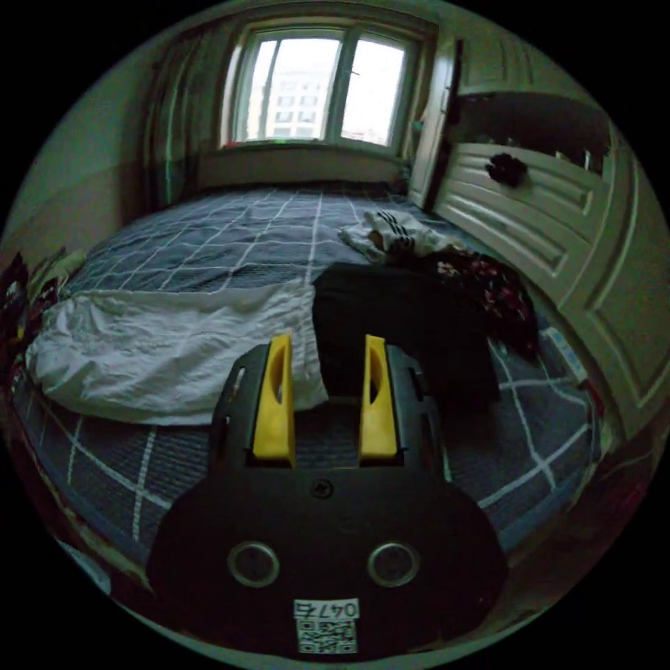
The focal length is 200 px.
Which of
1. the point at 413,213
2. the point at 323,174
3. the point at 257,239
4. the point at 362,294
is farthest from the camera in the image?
the point at 323,174

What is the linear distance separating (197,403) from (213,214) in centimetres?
122.8

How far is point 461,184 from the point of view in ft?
2.87

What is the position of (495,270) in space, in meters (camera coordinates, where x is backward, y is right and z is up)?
(-0.528, 0.558, 0.248)

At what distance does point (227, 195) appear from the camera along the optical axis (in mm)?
1352

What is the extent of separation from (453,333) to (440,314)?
1.95 inches

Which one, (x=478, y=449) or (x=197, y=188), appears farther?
(x=197, y=188)

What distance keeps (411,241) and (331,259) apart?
0.26 m

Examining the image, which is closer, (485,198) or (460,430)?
(460,430)

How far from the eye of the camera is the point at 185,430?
223 mm

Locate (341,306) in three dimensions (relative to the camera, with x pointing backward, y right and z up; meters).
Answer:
(-0.363, 0.011, 0.065)

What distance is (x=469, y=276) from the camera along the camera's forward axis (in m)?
0.53

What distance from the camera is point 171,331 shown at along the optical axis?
1.081ft

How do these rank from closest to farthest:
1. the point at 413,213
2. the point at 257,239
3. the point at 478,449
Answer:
1. the point at 478,449
2. the point at 257,239
3. the point at 413,213

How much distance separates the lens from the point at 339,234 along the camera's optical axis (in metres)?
0.75

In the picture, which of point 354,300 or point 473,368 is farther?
point 354,300

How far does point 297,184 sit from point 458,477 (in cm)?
237.1

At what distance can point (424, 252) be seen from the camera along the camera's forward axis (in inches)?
22.21

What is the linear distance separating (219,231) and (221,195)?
120.1cm

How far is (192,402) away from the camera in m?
0.25

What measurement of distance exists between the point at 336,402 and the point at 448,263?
1.882ft

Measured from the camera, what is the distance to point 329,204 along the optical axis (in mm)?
1175

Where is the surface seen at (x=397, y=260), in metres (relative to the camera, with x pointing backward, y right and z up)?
(-0.586, 0.199, 0.260)
